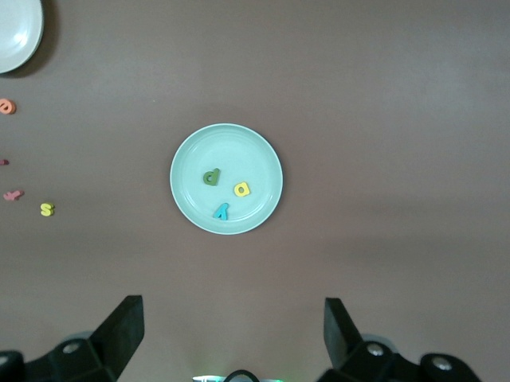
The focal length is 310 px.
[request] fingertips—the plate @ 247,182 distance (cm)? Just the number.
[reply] 40.6
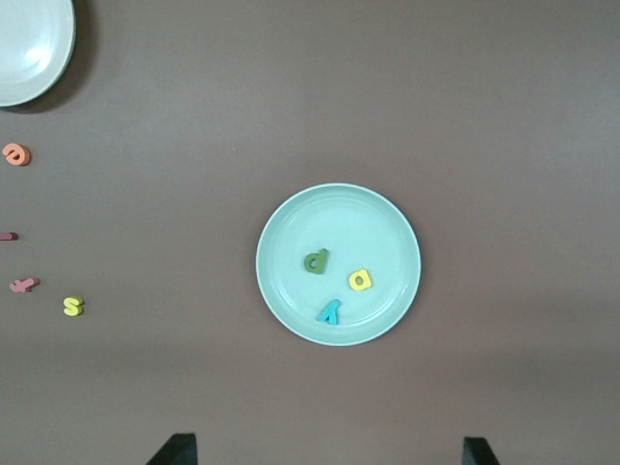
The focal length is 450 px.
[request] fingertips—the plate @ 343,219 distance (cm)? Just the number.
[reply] 41.0
